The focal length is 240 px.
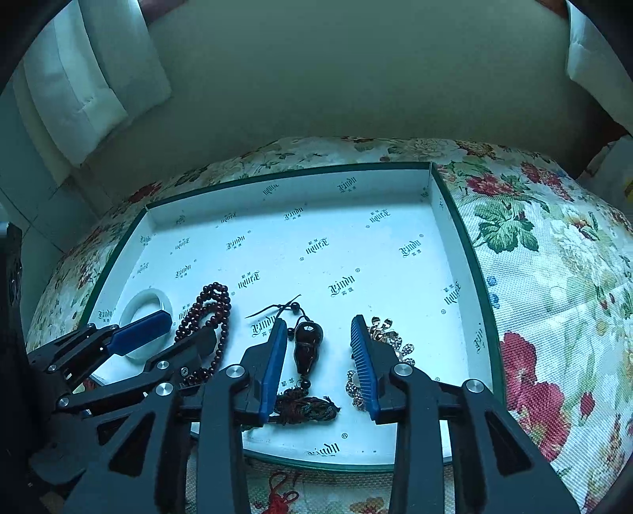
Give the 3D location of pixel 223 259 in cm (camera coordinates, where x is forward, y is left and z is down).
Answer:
(20.4, 8.5, -0.4)

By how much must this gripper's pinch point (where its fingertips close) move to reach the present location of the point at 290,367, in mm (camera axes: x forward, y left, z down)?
(8, 18, 26)

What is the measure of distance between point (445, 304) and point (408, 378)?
0.088 metres

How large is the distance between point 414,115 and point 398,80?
7.0 centimetres

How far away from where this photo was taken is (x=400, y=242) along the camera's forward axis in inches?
7.08

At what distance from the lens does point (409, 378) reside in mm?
73

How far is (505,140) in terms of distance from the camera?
323mm

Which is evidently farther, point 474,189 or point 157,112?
point 157,112

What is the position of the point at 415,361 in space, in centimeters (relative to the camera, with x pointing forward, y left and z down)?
(12.5, -5.6, 5.6)

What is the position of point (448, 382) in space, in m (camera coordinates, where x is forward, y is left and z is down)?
(0.112, -0.074, 0.067)

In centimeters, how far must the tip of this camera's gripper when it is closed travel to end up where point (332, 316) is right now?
2.5

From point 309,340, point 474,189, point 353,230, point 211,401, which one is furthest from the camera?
point 474,189

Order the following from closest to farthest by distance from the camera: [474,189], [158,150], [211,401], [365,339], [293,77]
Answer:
[211,401]
[365,339]
[474,189]
[293,77]
[158,150]

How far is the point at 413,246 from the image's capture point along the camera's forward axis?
175 millimetres

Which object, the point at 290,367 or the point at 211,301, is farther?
the point at 211,301

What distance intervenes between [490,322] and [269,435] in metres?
0.135

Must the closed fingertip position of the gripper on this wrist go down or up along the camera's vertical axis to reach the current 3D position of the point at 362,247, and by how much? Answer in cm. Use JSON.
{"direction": "up", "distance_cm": 5.0}

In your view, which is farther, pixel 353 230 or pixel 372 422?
pixel 353 230

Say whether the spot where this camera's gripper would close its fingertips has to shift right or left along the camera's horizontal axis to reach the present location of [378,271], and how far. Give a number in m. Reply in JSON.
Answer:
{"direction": "right", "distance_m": 0.041}

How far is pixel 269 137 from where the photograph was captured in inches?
15.33

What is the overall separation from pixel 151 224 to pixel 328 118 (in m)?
0.325

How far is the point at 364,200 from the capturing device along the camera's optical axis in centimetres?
21.4

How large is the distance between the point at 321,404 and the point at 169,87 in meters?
0.512

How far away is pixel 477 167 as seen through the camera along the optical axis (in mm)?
259

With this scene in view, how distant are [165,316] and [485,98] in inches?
21.80

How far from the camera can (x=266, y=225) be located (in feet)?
0.722

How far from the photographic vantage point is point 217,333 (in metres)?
0.159
